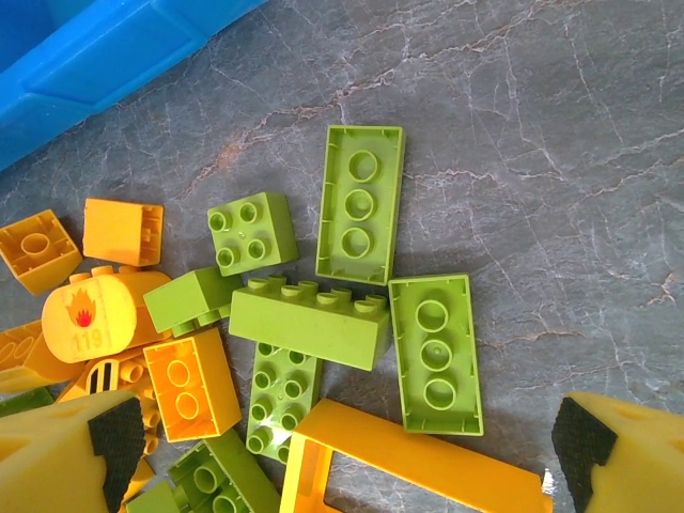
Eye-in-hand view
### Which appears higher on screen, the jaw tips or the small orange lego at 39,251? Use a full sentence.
In the picture, the small orange lego at 39,251 appears higher than the jaw tips.

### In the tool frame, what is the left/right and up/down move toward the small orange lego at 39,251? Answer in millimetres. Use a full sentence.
In the tool frame, pointing the fingers straight at the small orange lego at 39,251 calls for a shift of 173 mm to the left and 29 mm down.

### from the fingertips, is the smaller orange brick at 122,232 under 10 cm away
no

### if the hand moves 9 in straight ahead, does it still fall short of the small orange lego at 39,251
no

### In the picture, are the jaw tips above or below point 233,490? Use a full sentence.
In the picture, the jaw tips are above point 233,490.

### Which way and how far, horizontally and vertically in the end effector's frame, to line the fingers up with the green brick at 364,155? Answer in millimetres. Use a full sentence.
Aligning the claw with the green brick at 364,155 in the end effector's frame takes 7 mm to the right and 33 mm up.

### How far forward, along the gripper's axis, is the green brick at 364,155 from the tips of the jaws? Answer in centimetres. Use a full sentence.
The approach depth from the fingertips to the green brick at 364,155 is about 10.6 cm.

